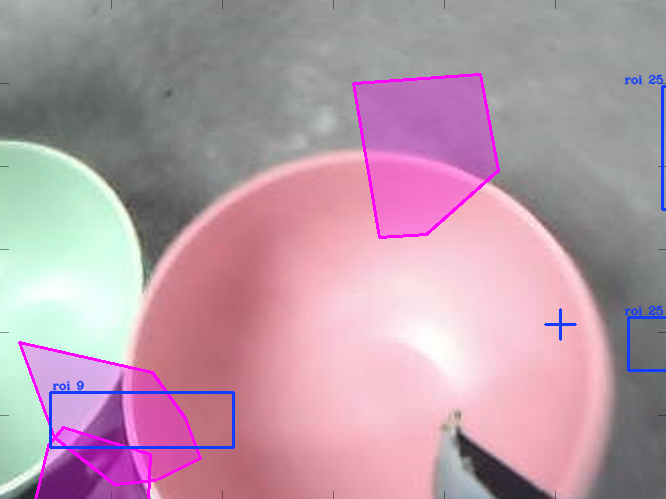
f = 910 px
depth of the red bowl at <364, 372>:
14.3 inches
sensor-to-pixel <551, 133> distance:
15.9 inches
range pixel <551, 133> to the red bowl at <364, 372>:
5.3 inches
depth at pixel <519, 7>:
17.1 inches
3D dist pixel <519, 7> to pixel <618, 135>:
3.2 inches
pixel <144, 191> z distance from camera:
16.9 inches
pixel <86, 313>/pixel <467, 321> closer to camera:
Pixel <467, 321>
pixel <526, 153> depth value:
15.9 inches
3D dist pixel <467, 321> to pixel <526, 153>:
3.9 inches
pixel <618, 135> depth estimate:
15.7 inches
